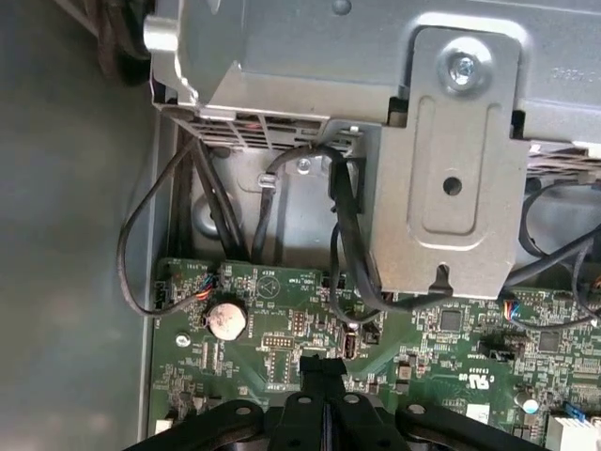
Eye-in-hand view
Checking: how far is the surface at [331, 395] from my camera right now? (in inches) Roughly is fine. about 5 in
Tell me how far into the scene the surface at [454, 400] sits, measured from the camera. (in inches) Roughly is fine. about 8 in
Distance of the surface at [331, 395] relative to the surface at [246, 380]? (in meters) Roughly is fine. about 0.10 m
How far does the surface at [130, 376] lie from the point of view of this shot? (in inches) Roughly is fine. about 7 in
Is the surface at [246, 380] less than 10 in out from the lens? yes
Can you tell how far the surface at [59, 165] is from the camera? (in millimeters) about 113 mm
